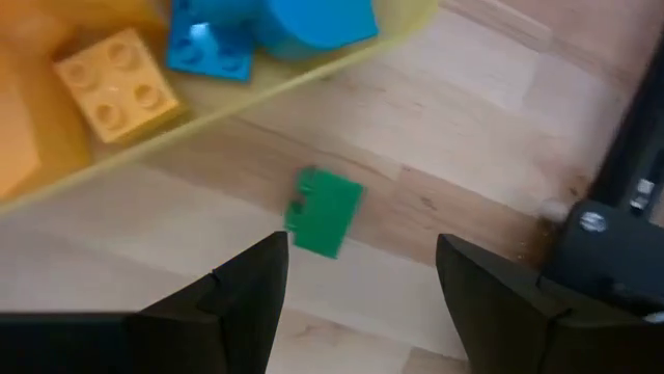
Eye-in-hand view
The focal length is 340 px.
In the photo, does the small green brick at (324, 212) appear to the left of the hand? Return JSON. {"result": true}
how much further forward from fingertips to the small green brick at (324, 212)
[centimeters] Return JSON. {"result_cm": 2.5}
